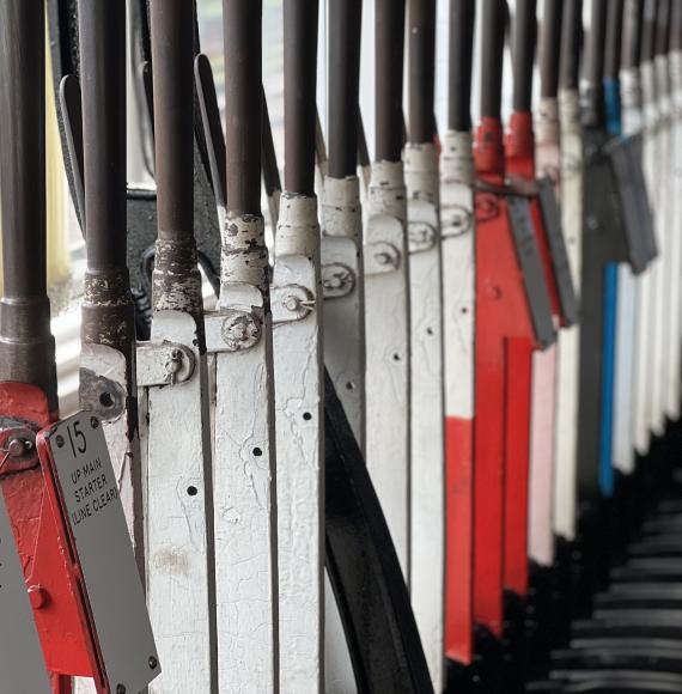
(1) How far does the grey metal tag near <103, 551> extend at its longest? In meters, please.
Solution: Probably 0.23 metres.
(2) In this picture, how far from the camera is the grey metal tag near <103, 551>? In meters, please.
Solution: 1.79 metres or so.
